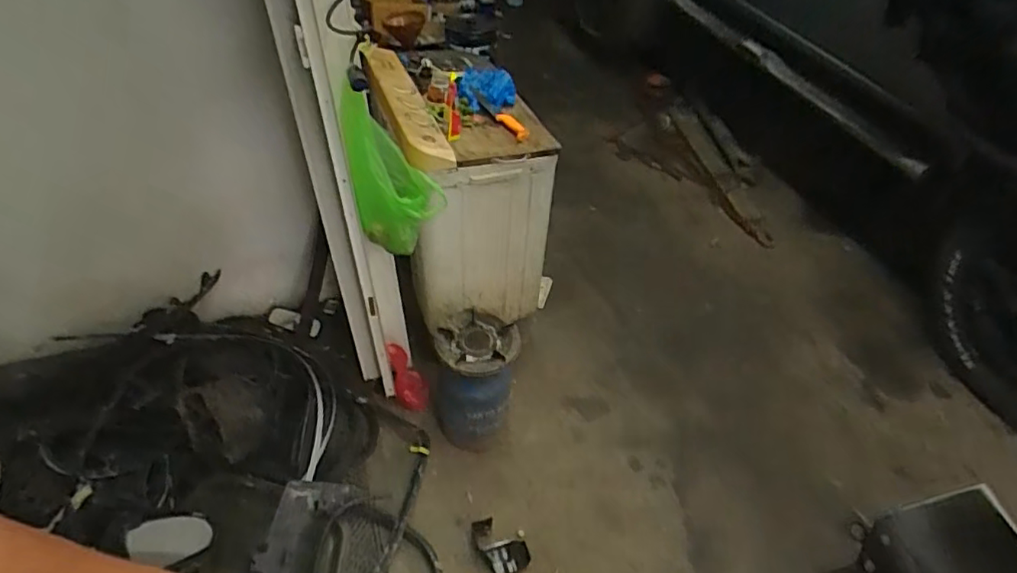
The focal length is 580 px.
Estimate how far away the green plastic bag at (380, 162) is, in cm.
127.4
